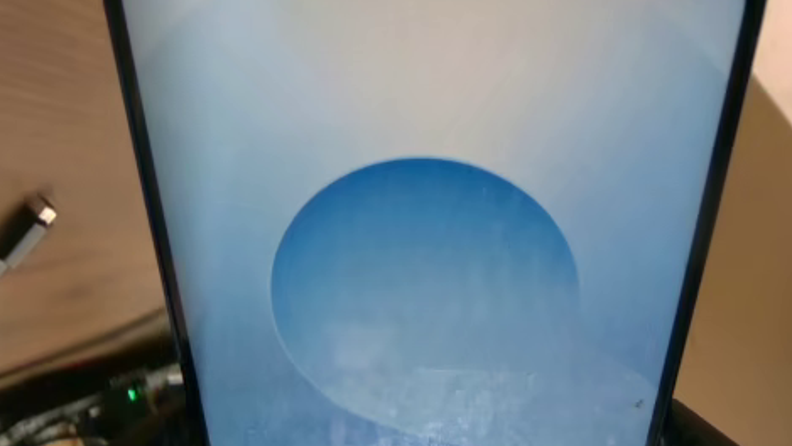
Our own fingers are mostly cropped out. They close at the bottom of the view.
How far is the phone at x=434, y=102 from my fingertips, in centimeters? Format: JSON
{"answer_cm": 5.8}
